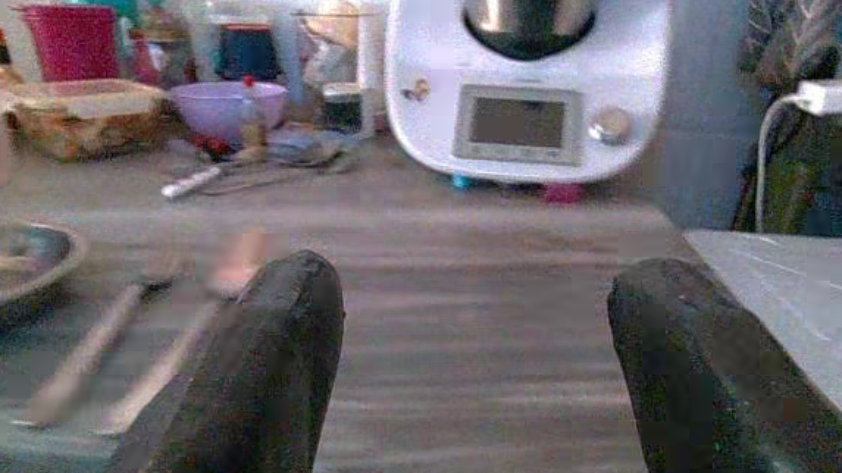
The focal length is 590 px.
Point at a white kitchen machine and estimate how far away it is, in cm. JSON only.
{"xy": [526, 52], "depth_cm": 60.3}
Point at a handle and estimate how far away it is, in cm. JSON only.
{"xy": [53, 397], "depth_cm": 26.5}
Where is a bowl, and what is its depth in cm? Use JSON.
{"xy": [219, 113], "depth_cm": 67.9}
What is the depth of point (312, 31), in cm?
76.6
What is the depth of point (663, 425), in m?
0.080
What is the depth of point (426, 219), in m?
0.504
